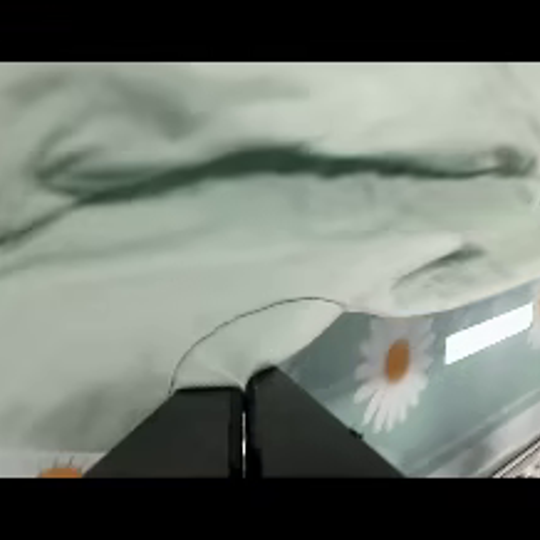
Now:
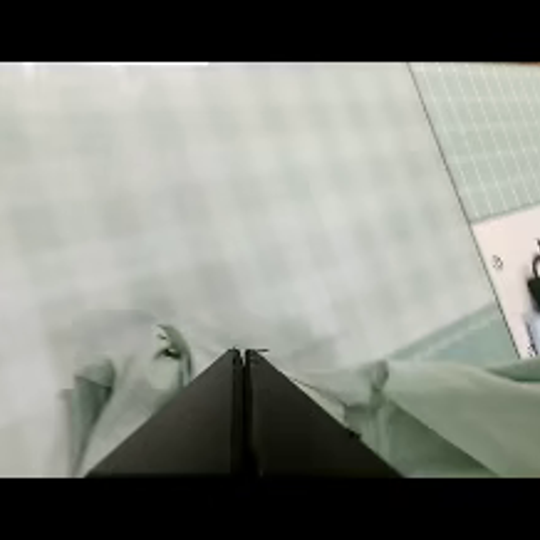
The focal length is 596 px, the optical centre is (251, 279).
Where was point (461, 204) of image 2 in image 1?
out of view
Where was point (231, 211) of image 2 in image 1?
out of view
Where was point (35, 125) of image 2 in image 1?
out of view
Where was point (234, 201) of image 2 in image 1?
out of view
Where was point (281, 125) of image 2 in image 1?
out of view
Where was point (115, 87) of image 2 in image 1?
out of view
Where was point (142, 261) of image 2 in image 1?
out of view
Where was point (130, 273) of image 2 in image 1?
out of view
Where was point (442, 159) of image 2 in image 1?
out of view
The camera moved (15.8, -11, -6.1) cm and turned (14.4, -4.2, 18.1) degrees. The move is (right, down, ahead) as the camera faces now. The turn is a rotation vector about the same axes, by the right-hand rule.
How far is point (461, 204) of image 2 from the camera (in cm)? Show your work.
Same point in image 1: out of view, so can't triangulate
Depth by eye ≈ 84.8 cm
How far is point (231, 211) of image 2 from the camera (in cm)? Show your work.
Same point in image 1: out of view, so can't triangulate
Depth by eye ≈ 58.8 cm
